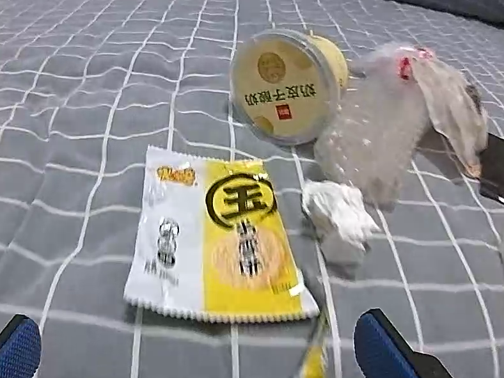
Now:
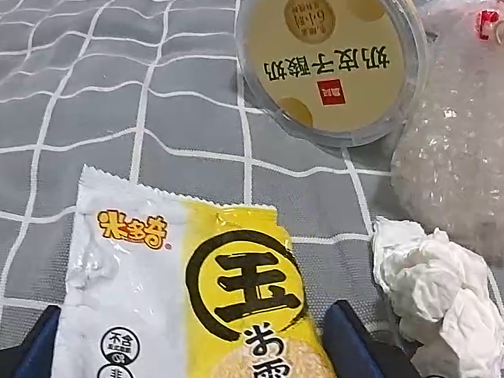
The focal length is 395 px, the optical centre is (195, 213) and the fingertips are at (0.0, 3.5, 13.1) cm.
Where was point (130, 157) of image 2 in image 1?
[166, 144]
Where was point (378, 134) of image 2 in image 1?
[312, 136]
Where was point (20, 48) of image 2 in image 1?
[77, 75]
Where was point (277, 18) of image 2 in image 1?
[253, 67]
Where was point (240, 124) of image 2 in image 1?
[229, 131]
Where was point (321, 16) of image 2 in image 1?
[277, 67]
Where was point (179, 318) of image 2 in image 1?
[200, 217]
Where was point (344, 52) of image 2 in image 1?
[290, 88]
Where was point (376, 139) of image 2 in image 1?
[311, 140]
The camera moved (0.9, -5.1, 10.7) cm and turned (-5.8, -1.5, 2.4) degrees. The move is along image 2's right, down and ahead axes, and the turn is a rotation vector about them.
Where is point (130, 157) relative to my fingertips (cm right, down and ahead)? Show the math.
Match in image 1: (166, 144)
Lens distortion: small
Without the rotation = (166, 144) rotated by (5.8, 1.5, -2.4) degrees = (172, 103)
Disparity in y = 103 - 157 = -54 px
Pixels from centre = 103 - 213 = -110 px
Depth = (focal length * move down - pixels from centre * move ahead) / disparity = (395 * (-5.1) - (-110) * 10.7) / (-54) = (-2014.5 - (-1177)) / (-54) = -837.5 / (-54) = 15.5 cm
Right of the camera = (x - centre x) * depth / focal length = (130 - 195) * 15.5 / 395 = -2.6 cm
Down from the camera = (y - centre y) * depth / focal length = (157 - 213) * 15.5 / 395 = -2.2 cm
From the fingertips = (right, down, depth) - fingertips = (-2.6, -2.2, 15.5) - (0.0, 3.5, 13.1) = (-2.6, -5.7, 2.4) cm
Would the fingertips close on that exact spot? no
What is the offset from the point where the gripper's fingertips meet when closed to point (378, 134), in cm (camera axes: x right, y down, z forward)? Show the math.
Match in image 1: (312, 136)
Lens distortion: too large to triangulate
Estimated depth: about 15.4 cm
Right of the camera: about 7.9 cm
Down from the camera: about -3.4 cm
From the fingertips = (right, down, depth) - fingertips = (7.9, -3.4, 15.4) - (0.0, 3.5, 13.1) = (7.9, -6.9, 2.3) cm
Would the fingertips close on that exact spot? no
